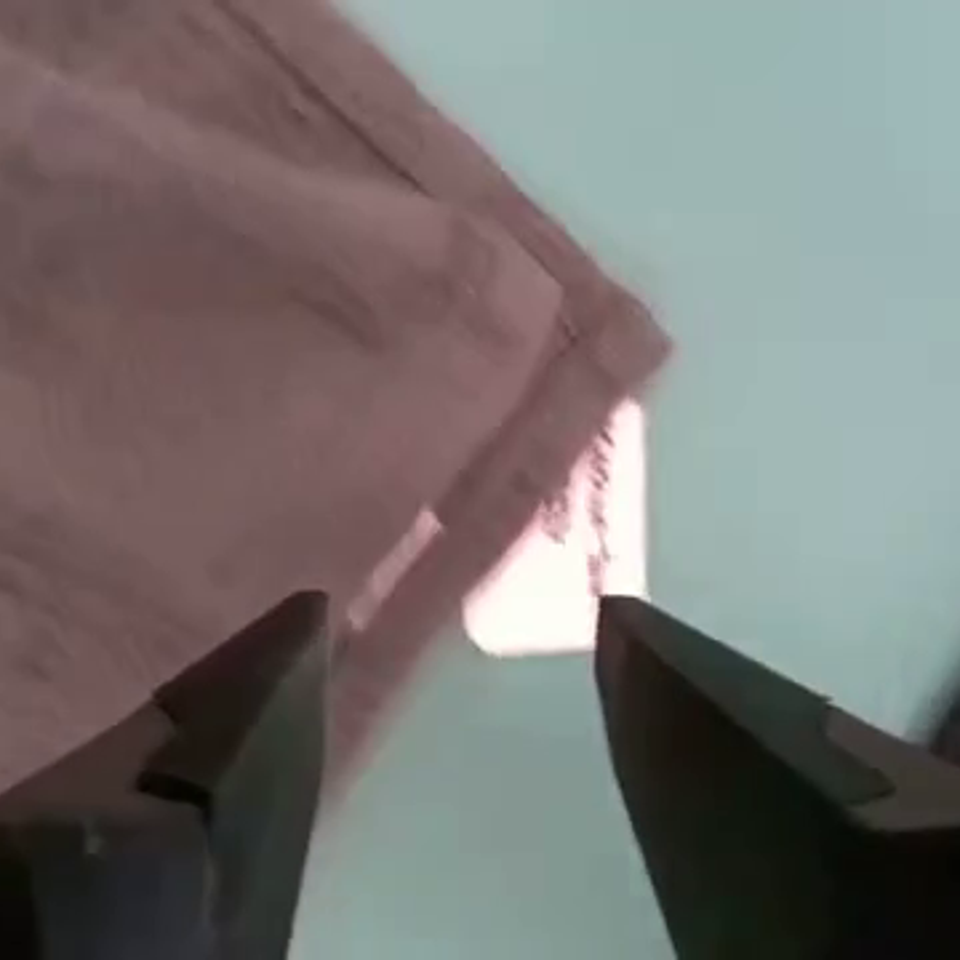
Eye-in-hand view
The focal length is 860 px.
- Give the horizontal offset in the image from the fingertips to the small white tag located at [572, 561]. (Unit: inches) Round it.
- Right 1 in.
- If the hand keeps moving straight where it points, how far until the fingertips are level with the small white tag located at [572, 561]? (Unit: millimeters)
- About 70 mm.
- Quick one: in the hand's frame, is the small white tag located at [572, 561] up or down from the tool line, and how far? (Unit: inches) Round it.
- Down 1 in.
